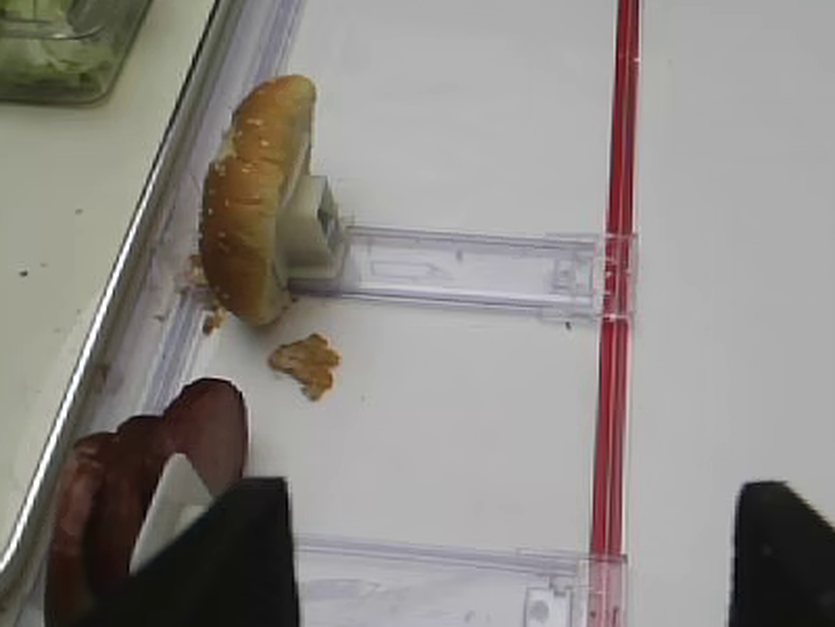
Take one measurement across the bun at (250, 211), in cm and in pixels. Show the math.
Physical size ≈ 8.1 cm
Edge pixels: (235, 314), (270, 82)
Size in the image = √((270 − 235)² + (314 − 82)²) = 235 px
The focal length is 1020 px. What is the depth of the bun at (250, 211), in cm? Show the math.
Depth = focal length × physical size ÷ size in the image = 1020 × 8.1 ÷ 235 = 35.2 cm
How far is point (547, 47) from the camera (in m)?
0.474
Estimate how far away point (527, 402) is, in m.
0.369
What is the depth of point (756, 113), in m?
0.449
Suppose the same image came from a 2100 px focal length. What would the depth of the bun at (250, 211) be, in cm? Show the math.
Depth = focal length × physical size ÷ size in the image = 2100 × 8.1 ÷ 235 = 72.4 cm
